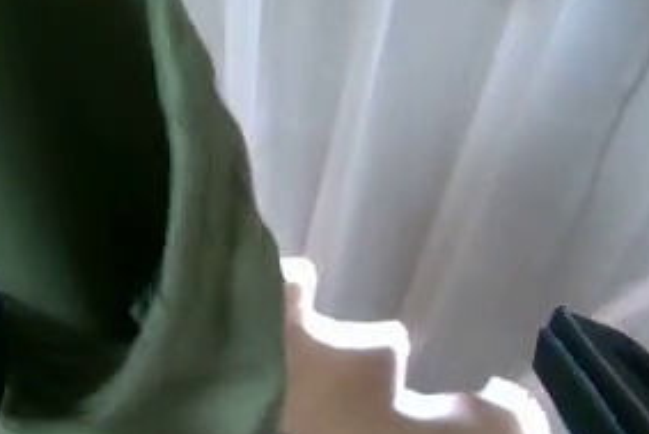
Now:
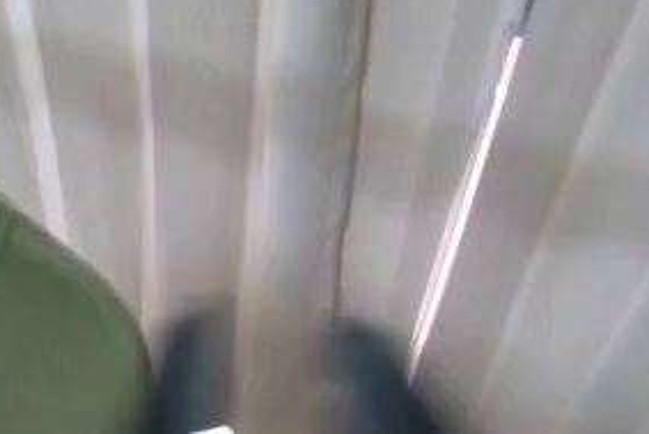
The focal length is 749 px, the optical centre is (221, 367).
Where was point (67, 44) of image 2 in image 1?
out of view
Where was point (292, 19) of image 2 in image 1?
out of view
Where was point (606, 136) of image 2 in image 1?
out of view
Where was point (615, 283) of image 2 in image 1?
out of view
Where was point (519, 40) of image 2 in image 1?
out of view
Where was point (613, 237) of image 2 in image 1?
out of view
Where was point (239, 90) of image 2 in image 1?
out of view
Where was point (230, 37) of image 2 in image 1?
out of view
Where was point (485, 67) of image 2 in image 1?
out of view
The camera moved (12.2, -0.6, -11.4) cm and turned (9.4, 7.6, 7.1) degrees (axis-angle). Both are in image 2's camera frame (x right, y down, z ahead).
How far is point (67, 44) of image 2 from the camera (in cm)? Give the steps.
In image 1: out of view, so can't triangulate
Depth ≈ 77.1 cm
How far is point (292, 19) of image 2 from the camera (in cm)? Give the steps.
In image 1: out of view, so can't triangulate
Depth ≈ 65.9 cm
